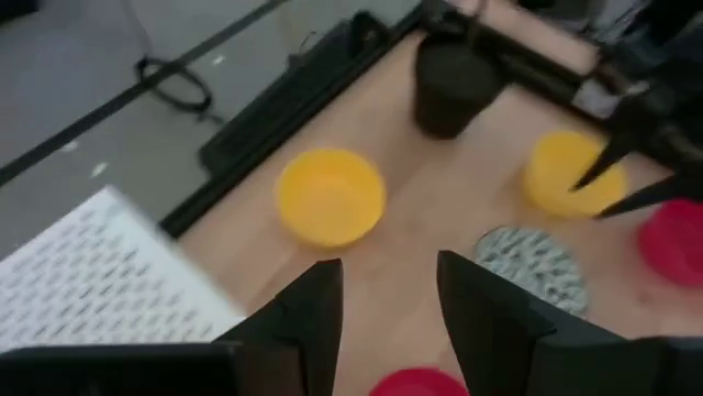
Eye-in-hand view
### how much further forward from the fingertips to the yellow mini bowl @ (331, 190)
323mm

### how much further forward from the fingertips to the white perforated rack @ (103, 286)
108mm

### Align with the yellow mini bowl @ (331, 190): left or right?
Left

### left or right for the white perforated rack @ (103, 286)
Left

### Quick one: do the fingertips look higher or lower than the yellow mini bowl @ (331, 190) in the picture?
Lower

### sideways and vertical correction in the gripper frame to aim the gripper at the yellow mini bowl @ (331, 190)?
Left by 40mm, then down by 83mm

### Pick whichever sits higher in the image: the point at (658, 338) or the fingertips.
The fingertips

